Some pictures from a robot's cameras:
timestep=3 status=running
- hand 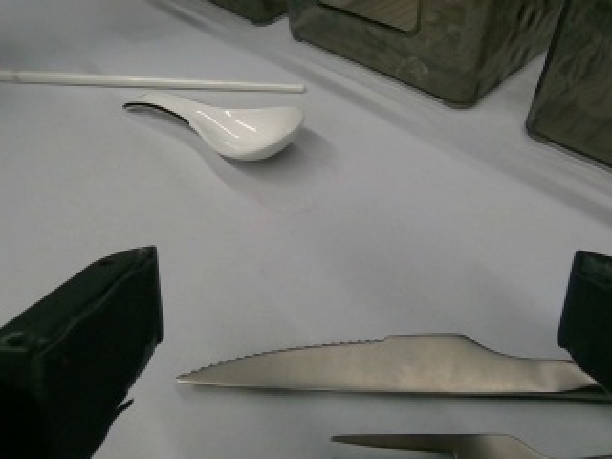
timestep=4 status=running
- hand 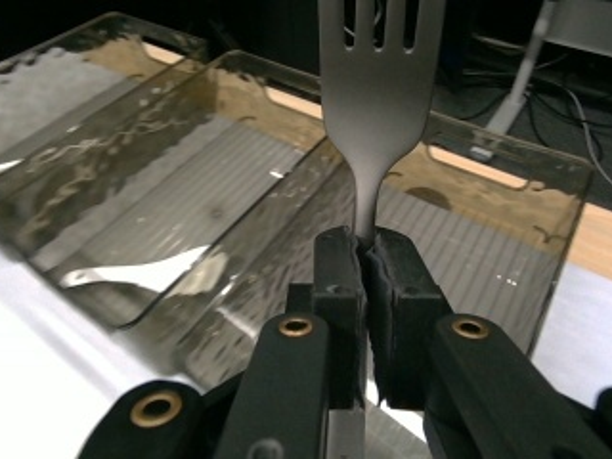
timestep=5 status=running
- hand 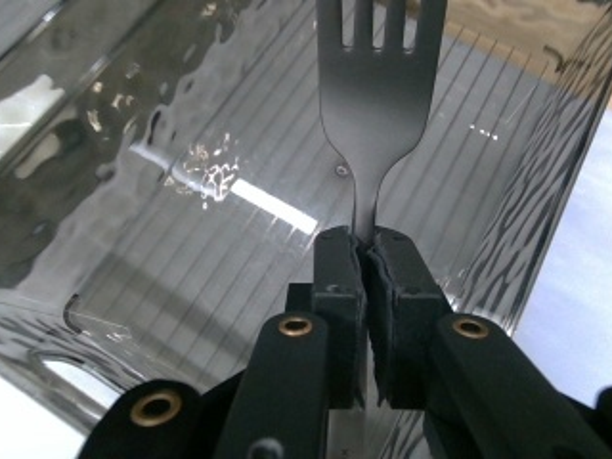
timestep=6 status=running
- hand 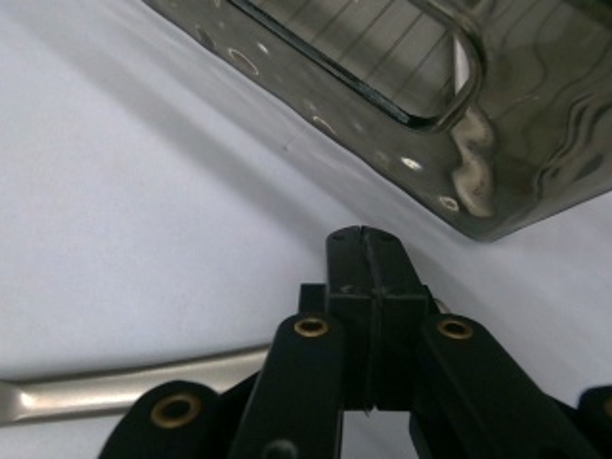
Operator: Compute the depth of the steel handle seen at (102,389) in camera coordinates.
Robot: ~0.103m
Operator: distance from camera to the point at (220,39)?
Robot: ~0.116m
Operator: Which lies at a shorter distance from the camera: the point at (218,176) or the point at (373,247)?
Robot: the point at (373,247)
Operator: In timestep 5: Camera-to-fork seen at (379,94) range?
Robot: ~0.093m
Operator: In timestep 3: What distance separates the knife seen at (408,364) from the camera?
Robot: ~0.136m
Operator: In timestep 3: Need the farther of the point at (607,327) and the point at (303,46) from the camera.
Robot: the point at (303,46)
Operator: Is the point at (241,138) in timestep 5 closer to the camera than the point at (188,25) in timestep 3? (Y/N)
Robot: Y
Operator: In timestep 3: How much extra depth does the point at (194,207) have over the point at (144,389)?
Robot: ~0.055m
